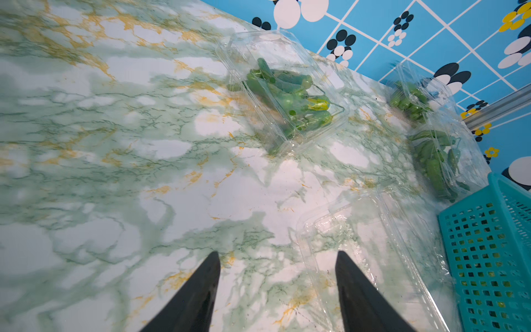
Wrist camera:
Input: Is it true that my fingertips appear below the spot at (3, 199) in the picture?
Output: Yes.
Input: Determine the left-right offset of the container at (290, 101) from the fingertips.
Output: Right: 2.2 centimetres.
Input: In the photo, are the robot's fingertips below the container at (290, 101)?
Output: Yes.
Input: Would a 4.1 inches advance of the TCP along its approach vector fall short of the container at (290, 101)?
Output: Yes.
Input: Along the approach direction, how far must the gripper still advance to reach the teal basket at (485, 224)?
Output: 14.2 centimetres.
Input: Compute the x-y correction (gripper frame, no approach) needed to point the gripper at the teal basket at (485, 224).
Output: Right: 31.7 centimetres, then down: 12.4 centimetres.
